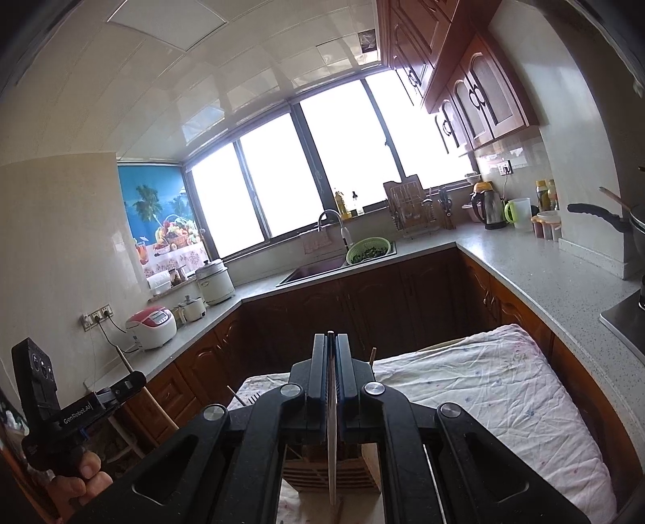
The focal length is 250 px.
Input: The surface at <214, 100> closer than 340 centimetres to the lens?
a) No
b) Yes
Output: b)
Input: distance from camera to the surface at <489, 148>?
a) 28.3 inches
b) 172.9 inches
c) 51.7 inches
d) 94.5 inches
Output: c)
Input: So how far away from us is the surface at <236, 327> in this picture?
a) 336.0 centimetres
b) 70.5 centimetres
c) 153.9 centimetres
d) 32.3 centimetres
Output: c)
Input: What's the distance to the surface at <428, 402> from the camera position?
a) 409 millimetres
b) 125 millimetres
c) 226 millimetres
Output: a)
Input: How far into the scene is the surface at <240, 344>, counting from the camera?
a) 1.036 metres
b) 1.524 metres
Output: b)
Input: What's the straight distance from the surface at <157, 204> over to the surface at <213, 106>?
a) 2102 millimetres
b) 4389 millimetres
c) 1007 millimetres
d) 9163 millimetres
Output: c)
